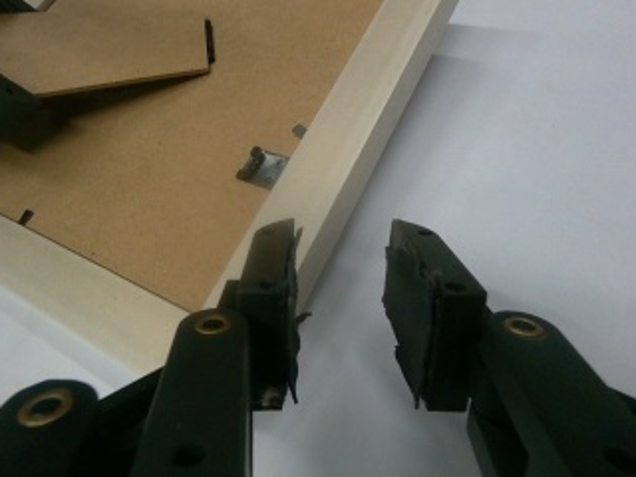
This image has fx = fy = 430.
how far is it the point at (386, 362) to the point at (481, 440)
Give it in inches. 2.4 in
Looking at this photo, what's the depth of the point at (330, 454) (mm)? 119 mm
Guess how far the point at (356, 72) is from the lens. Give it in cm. 16.4 cm
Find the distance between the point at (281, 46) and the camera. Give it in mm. 189 mm
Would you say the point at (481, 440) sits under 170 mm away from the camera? yes
